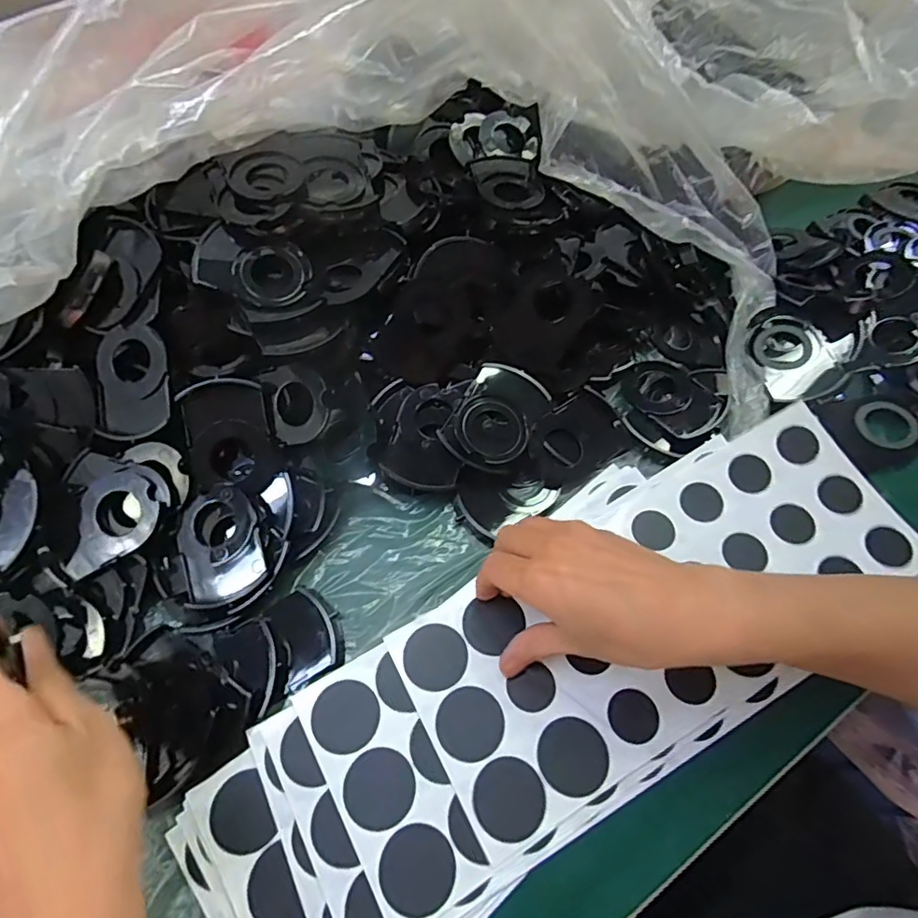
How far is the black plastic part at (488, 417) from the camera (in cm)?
40.0
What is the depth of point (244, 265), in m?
0.384
